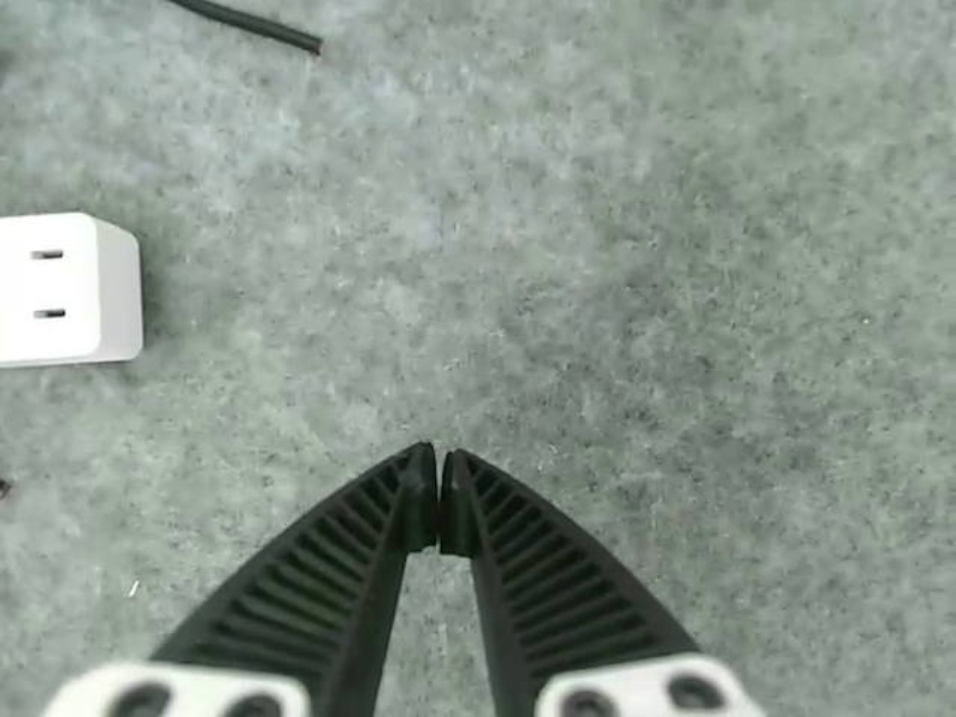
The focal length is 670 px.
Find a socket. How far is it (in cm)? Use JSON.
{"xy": [67, 292], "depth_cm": 13.6}
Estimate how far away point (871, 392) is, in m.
0.163
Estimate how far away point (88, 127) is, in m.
0.158
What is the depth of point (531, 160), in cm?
16.1
